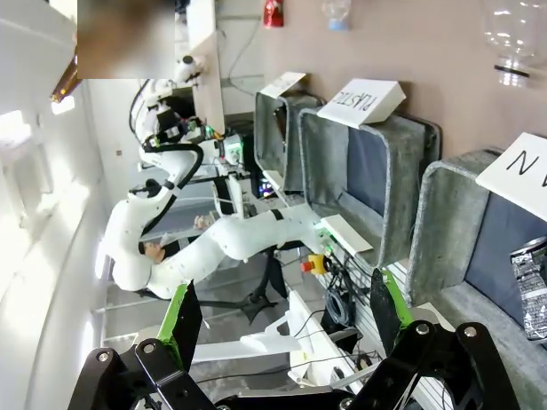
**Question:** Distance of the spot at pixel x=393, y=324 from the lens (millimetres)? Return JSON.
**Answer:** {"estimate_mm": 108}

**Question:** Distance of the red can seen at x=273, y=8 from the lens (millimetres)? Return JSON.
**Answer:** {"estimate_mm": 772}

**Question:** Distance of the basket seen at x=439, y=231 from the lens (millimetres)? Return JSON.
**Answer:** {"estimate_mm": 388}

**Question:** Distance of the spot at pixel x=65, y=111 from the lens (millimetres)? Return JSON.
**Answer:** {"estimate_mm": 3628}

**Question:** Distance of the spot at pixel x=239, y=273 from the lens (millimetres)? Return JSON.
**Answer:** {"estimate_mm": 3935}

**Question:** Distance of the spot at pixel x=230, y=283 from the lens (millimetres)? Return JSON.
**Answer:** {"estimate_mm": 3845}

